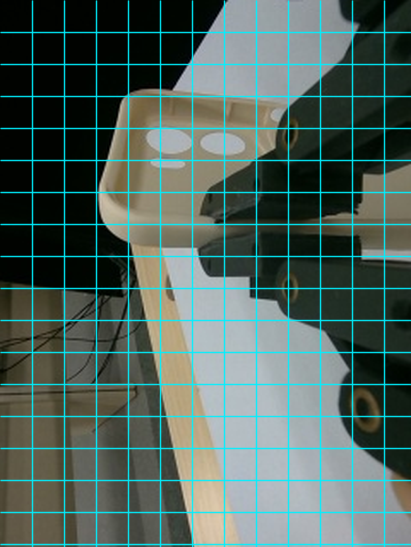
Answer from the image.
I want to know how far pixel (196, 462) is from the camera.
1.3 feet
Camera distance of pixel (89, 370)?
7.2 feet
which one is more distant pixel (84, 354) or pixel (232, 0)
pixel (84, 354)
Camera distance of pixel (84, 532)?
6.5 feet
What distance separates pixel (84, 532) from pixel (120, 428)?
2.2 feet
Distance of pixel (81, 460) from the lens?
7.0 feet
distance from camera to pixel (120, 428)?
6.0 feet
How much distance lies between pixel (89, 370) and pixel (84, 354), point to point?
0.4 feet
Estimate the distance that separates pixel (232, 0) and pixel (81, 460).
7.6 feet
